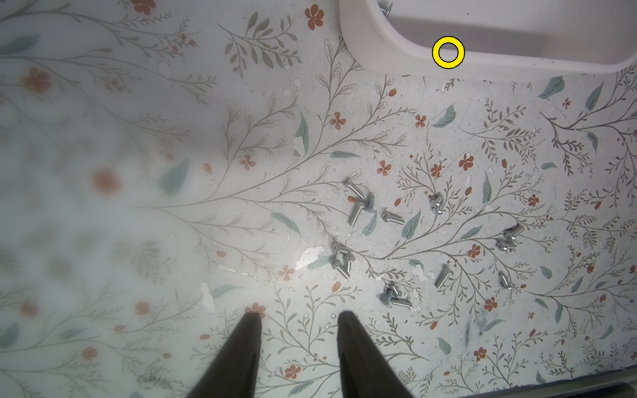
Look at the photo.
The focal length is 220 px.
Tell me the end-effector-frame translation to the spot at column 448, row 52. 8.8 cm to the right, then 10.1 cm up, then 9.6 cm forward
